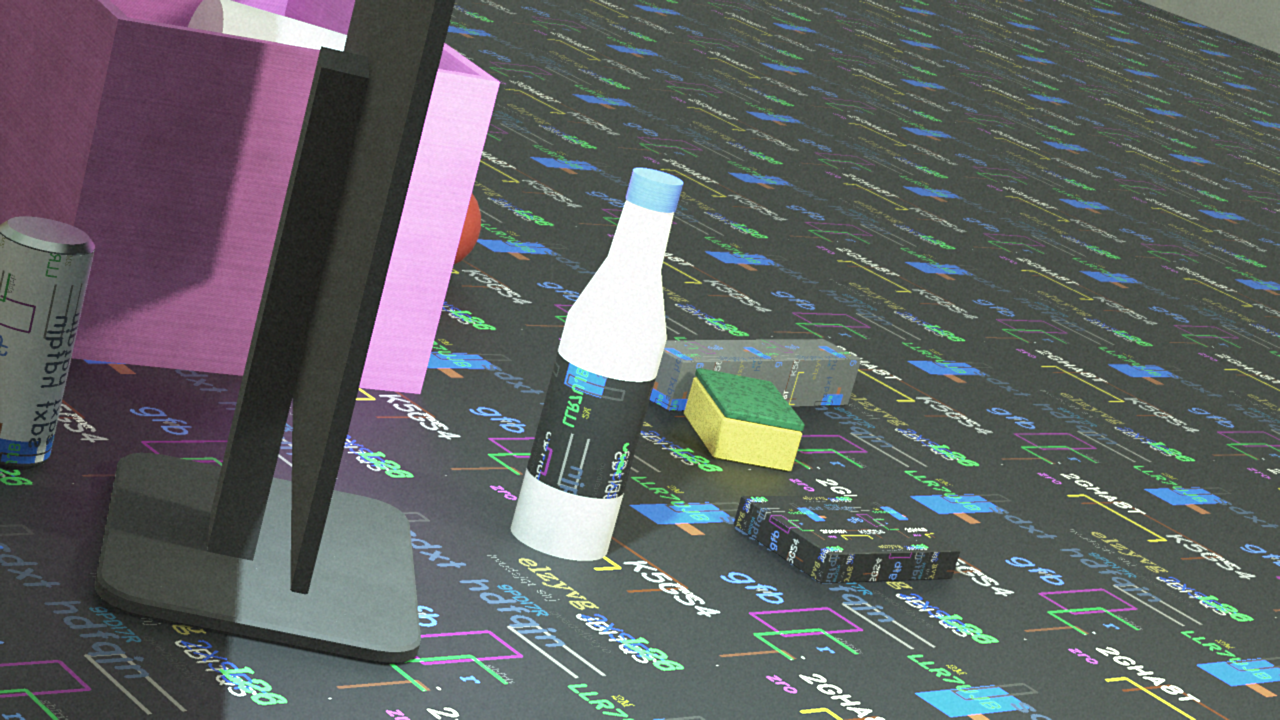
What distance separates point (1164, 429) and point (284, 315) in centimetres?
107.0

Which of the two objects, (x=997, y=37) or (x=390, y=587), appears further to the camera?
(x=997, y=37)

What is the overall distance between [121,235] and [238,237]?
77mm

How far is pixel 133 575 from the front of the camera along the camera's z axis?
56.22 inches

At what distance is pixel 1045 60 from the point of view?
431.4 cm

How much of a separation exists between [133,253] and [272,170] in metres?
0.102

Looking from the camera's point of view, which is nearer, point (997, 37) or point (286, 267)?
point (286, 267)

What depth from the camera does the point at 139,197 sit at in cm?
173.9

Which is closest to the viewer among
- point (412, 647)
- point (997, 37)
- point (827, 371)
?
point (412, 647)

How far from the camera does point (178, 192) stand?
174.9 cm

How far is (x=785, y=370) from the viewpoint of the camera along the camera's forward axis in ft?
6.767

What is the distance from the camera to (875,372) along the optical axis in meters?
2.246

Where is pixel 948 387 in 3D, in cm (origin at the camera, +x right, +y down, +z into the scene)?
(25.1, 2.2, 226.2)

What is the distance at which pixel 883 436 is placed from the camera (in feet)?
6.809

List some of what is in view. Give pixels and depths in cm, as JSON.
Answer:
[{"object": "box", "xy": [846, 538], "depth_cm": 175.6}, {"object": "sponge", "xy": [743, 420], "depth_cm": 190.5}]

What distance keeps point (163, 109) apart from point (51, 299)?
24.0cm

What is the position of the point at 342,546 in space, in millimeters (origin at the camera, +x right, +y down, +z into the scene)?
(-165, 103, 1544)

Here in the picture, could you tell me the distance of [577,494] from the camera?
1.637m
